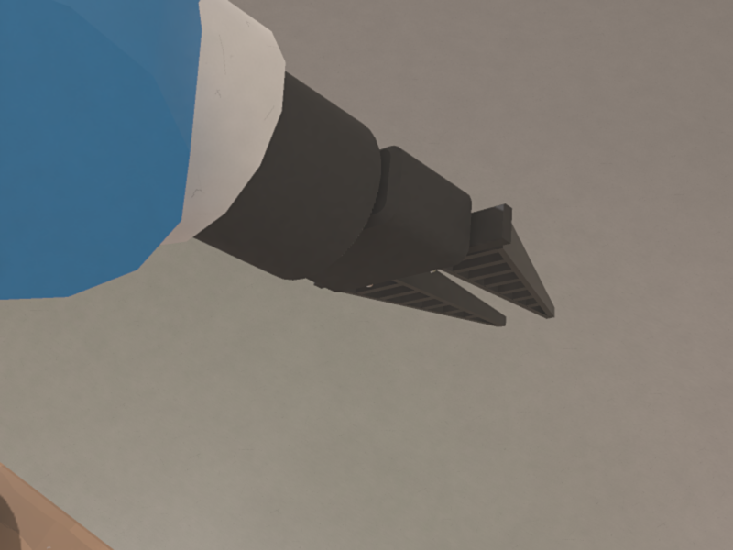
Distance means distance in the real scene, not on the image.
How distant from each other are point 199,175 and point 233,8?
58mm

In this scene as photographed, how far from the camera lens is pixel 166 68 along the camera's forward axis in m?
0.231

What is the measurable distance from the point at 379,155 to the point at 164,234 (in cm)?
10.8

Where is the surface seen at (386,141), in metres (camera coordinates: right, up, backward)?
(0.049, 0.333, -2.327)

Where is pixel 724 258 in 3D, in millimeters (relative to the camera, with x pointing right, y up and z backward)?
(799, 38, -2083)

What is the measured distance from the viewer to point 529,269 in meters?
0.405

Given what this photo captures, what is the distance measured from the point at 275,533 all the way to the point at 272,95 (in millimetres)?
1427

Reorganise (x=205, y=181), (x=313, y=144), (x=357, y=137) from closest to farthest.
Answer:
(x=205, y=181) < (x=313, y=144) < (x=357, y=137)

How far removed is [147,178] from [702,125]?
7.773ft

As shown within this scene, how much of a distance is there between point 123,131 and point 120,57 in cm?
2.2

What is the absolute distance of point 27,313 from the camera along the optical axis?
6.355 feet

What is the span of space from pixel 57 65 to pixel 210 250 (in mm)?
1871

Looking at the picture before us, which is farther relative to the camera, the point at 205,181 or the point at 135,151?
the point at 205,181

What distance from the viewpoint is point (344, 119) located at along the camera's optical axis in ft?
1.095

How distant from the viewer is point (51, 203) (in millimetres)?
247

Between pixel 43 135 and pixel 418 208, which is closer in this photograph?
pixel 43 135

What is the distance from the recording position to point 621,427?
1779 millimetres

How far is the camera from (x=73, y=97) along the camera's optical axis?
22.2cm

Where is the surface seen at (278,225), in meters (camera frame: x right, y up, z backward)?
(-0.030, 0.017, -0.316)

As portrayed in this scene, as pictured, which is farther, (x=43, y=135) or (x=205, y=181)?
(x=205, y=181)

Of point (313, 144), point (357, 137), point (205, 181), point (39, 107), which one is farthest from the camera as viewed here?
point (357, 137)

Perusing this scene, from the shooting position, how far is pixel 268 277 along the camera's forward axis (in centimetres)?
201.7

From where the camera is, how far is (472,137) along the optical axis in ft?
7.689
